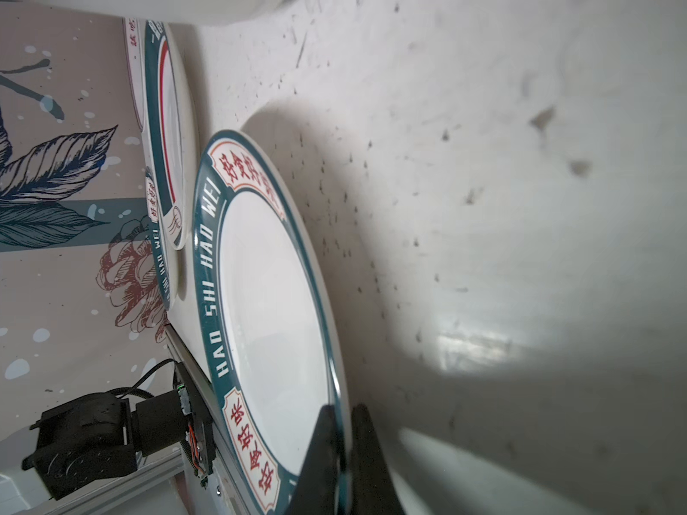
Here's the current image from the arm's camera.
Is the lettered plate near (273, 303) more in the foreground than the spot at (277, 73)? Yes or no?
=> No.
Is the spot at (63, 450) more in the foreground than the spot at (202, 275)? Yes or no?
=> No.
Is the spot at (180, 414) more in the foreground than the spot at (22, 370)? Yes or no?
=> Yes.
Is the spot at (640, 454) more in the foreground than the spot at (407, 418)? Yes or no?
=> Yes.
